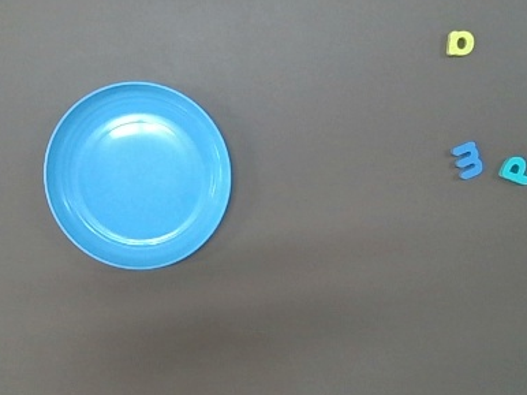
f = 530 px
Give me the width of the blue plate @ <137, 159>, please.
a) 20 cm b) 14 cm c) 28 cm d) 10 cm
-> a) 20 cm
